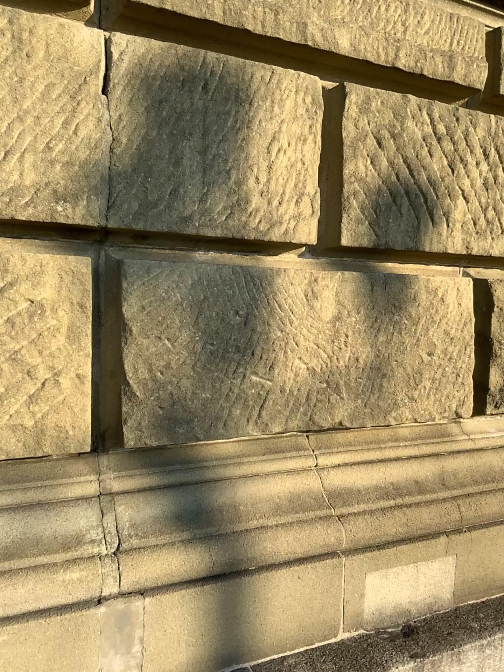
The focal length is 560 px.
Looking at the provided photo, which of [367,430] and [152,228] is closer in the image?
[152,228]

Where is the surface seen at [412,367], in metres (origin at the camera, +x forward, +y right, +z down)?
(1.68, 0.48, 0.12)

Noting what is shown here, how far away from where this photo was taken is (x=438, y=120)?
5.45 ft

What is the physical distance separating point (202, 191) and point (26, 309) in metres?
0.49

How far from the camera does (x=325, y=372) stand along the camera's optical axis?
5.04 ft

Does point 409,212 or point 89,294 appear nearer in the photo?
point 89,294

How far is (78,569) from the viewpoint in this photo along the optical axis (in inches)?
46.5

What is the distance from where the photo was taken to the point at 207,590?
130 cm

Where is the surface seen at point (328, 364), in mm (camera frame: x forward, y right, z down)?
(1539, 212, 100)

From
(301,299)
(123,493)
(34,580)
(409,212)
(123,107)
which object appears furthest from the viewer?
(409,212)

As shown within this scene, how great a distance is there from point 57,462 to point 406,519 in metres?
0.95

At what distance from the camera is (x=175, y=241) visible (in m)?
1.39

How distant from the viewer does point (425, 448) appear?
177 centimetres

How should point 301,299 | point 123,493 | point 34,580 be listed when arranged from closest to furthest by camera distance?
point 34,580 → point 123,493 → point 301,299

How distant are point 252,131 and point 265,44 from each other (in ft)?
0.84

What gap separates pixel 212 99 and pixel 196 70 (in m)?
0.07

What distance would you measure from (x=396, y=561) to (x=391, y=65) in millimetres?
1396

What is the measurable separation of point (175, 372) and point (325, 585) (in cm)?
68

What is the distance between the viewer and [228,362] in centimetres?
141

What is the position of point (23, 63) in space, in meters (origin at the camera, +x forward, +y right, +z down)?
(1.17, -0.48, -0.56)

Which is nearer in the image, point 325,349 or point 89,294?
point 89,294

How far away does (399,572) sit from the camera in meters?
1.56

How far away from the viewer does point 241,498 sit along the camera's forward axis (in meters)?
1.43
